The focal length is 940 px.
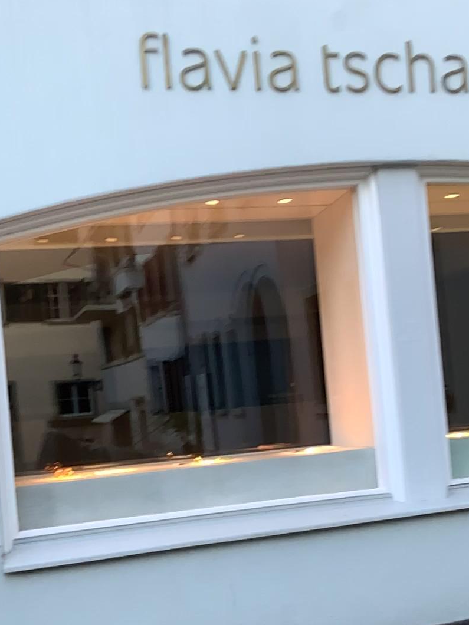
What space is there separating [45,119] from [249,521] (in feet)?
5.37

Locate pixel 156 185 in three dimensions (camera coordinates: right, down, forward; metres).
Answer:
(-0.28, -0.46, 3.49)

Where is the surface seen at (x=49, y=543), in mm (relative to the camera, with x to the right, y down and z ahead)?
(-652, 818, 3320)

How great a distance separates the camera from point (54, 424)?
3531 millimetres

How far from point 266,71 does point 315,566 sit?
6.23 feet

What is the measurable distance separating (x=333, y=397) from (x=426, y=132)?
117 centimetres

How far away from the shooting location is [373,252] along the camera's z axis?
3.79m

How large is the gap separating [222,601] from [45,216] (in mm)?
1527

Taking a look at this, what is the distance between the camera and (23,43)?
11.3 feet

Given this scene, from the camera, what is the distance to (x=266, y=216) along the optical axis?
4.01 metres

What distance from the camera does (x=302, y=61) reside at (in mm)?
3715

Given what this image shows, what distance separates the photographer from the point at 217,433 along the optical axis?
3732mm

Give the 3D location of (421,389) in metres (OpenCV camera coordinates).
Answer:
(0.75, 0.31, 3.74)

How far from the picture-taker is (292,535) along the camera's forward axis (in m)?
3.49

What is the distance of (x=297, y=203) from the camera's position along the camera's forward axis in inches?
154

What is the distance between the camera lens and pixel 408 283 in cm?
380
